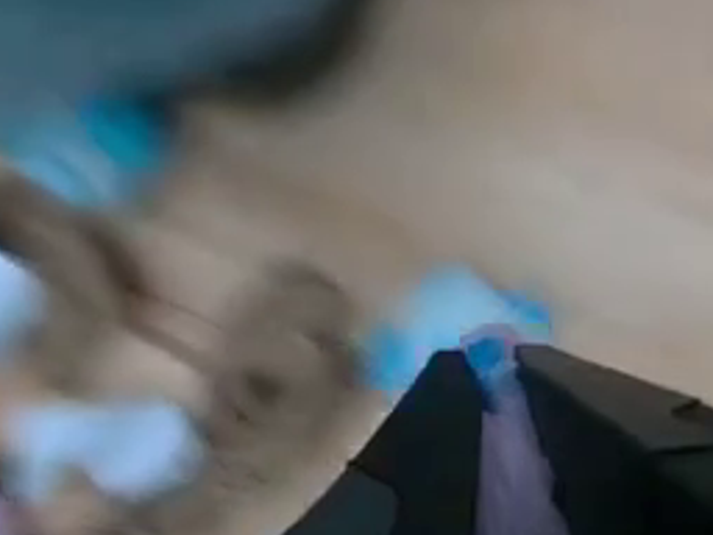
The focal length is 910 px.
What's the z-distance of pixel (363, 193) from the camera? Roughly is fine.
35 cm
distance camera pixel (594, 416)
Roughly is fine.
8 cm
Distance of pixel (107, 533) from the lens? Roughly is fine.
37 cm
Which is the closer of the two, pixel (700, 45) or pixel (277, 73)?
Pixel (700, 45)
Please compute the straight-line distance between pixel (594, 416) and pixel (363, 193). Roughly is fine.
28 cm
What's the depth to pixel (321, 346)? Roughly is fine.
33 cm
